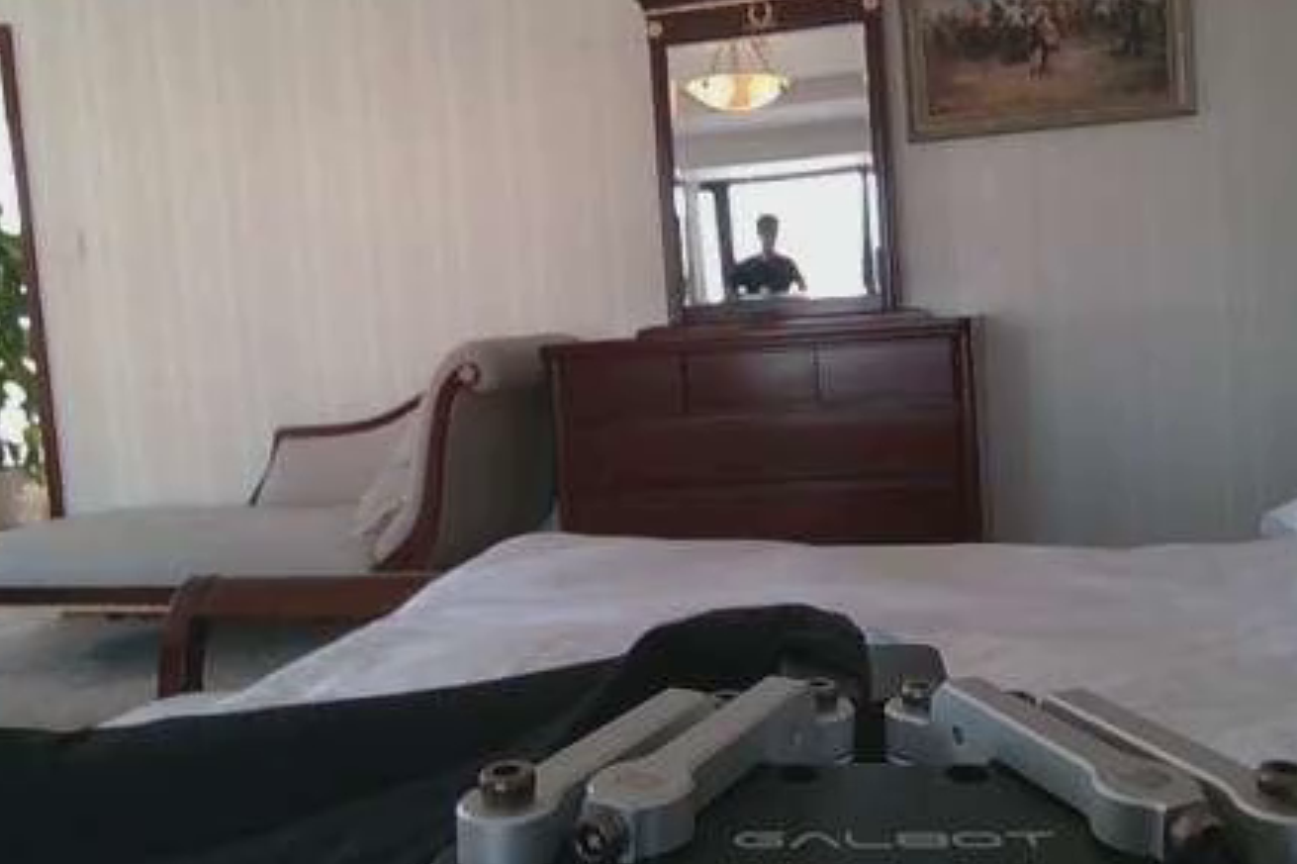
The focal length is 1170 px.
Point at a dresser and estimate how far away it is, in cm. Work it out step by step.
Location: (799, 432)
Edges: (558, 446), (976, 424)
Apparent size = sqrt((976 - 558)**2 + (446 - 424)**2) = 419 px
True size ~ 113.2 cm
Distance = focal length * true size / apparent size = 1170 * 113.2 / 419 = 316.1 cm
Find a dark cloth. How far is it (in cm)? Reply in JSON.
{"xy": [773, 271], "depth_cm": 349.3}
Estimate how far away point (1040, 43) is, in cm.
329.4
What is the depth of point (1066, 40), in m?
3.28
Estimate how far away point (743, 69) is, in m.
3.44
